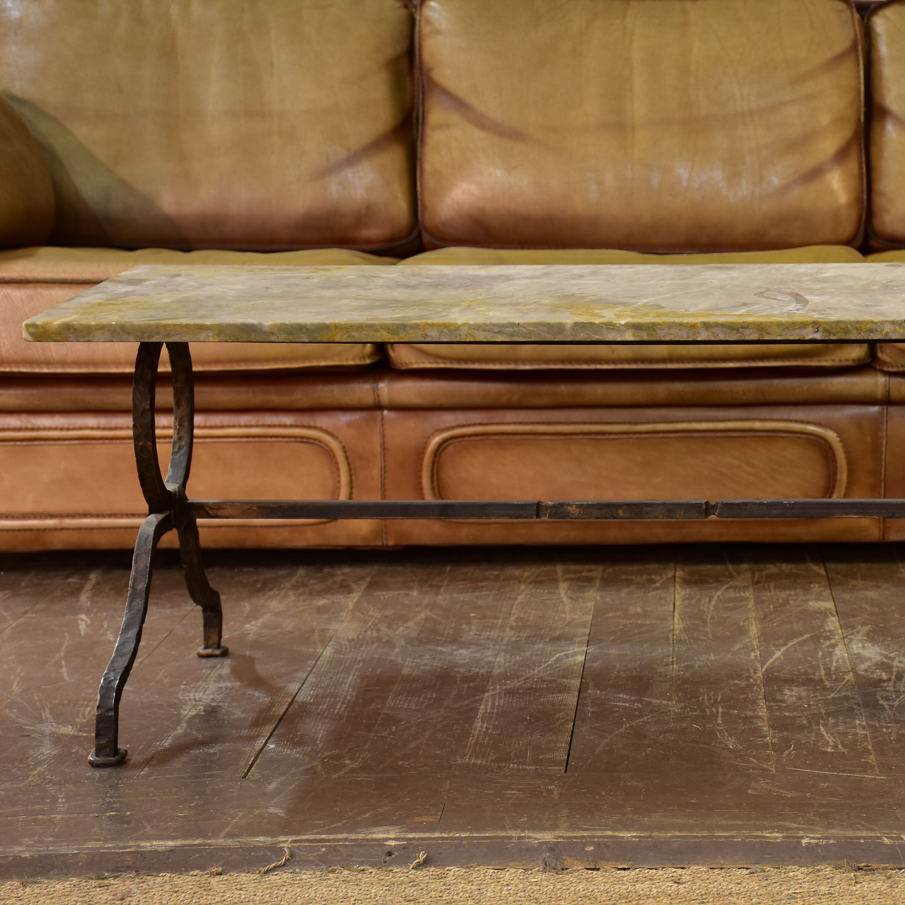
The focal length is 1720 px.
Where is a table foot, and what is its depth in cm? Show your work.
Pixel: (126, 643)
Opposite edges: (99, 765), (156, 513)
Span in pixels = √((156 − 99)² + (765 − 513)²) = 258 px
Physical span ≈ 25.2 cm
Distance from the camera = focal length × physical span / span in pixels = 1720 × 25.2 / 258 = 168.0 cm
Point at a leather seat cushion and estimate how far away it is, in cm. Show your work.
Pixel: (627, 352)
Opposite edges: (388, 347), (864, 344)
Span in pixels = √((864 − 388)² + (347 − 344)²) = 476 px
Physical span ≈ 56.1 cm
Distance from the camera = focal length × physical span / span in pixels = 1720 × 56.1 / 476 = 202.7 cm
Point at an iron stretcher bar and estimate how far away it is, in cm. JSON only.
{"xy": [636, 506], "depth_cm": 175.8}
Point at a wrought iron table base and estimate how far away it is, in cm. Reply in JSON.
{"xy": [196, 584], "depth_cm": 184.3}
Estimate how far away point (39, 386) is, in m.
2.054
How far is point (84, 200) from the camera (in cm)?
238.8
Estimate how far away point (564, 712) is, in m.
1.747
